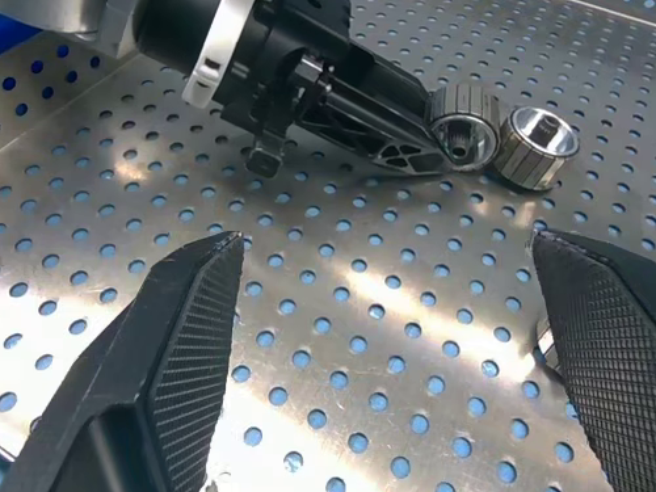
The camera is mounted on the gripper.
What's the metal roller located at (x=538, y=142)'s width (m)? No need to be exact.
0.03 metres

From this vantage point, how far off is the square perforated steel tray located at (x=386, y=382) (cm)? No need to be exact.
19 centimetres

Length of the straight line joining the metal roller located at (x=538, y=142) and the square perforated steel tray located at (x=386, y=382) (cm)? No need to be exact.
13 centimetres

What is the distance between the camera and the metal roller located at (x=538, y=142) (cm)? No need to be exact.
24 centimetres

